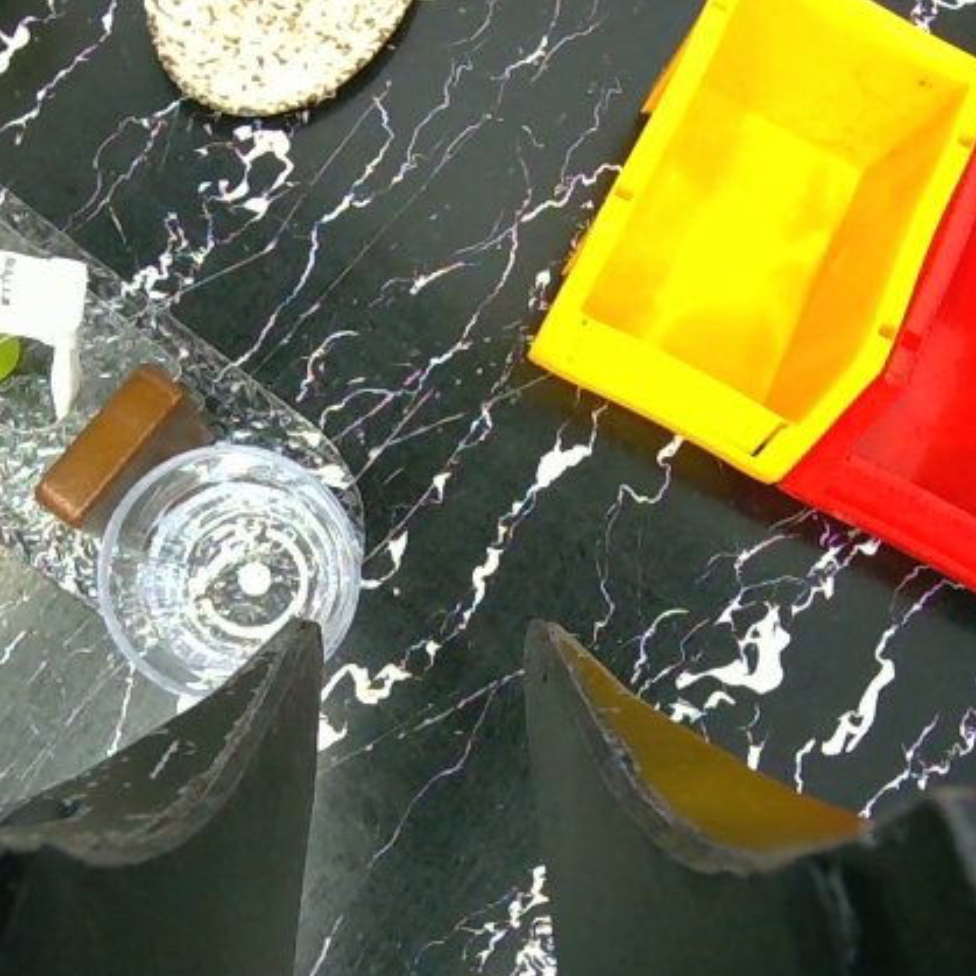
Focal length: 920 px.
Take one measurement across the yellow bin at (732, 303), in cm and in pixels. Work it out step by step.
Real span ≈ 18.3 cm
Edge pixels: (673, 428), (874, 5)
Span in pixels = √((874 − 673)² + (428 − 5)²) = 468 px
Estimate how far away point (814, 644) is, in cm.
41.1
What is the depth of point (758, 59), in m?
0.40
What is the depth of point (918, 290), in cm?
34.9
